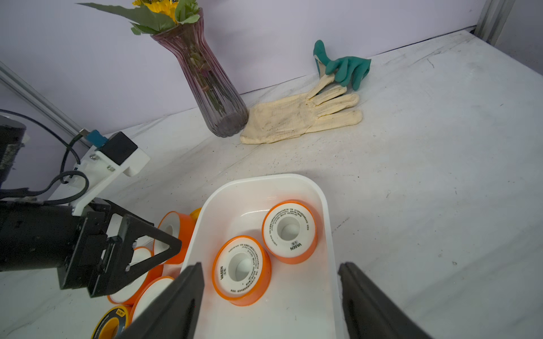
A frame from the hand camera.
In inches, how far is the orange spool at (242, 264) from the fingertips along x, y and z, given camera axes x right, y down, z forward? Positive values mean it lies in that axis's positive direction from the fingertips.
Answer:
(-1.4, 2.8, 6.1)
